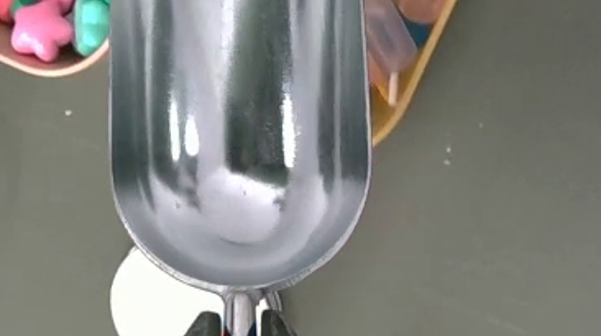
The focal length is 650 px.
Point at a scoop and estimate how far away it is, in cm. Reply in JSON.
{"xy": [243, 146], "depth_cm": 12.1}
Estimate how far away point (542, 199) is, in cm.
25.0
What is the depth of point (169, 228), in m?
0.12
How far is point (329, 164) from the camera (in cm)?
12.5
